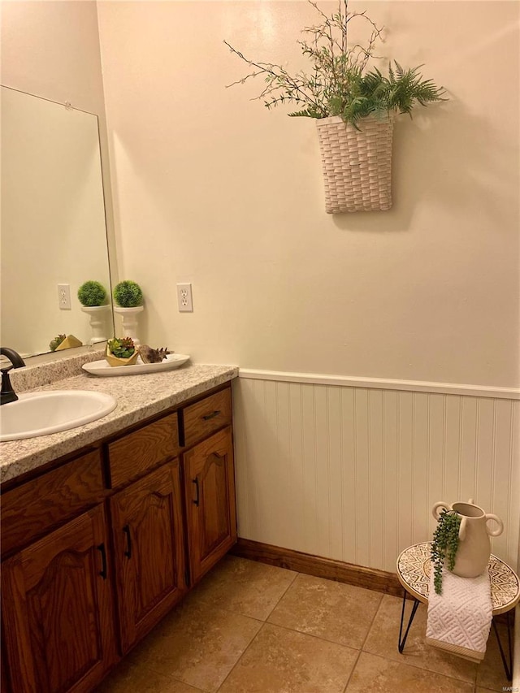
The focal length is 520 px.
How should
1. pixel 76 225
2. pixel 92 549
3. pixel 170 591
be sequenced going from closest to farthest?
pixel 92 549
pixel 170 591
pixel 76 225

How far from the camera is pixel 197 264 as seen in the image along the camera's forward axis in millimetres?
2111

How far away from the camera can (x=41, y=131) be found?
1.92m

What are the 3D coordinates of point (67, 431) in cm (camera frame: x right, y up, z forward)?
(-49, -22, 134)

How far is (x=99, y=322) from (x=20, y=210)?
54 cm

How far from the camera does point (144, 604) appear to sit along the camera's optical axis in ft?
5.34

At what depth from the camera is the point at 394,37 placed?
1.65m

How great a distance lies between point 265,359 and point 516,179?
1.05 m

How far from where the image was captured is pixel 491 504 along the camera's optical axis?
5.68 feet

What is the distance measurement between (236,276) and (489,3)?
3.85 ft

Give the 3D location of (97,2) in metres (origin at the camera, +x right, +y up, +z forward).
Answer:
(-0.66, 1.41, 2.13)

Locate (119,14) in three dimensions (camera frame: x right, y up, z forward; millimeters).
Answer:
(-565, 1332, 2094)

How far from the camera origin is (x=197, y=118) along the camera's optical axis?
79.6 inches

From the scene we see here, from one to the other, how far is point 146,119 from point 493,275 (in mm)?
1464

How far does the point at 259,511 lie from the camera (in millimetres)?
2148

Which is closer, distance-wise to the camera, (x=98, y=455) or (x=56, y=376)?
(x=98, y=455)

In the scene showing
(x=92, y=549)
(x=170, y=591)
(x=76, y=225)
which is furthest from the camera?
(x=76, y=225)

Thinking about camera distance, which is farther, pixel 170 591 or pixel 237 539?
pixel 237 539

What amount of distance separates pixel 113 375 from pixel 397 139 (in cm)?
130

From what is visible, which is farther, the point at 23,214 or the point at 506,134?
the point at 23,214

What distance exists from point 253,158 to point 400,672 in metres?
1.78

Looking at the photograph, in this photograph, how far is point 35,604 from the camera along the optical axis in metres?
1.25

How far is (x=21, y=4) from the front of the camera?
1.82m
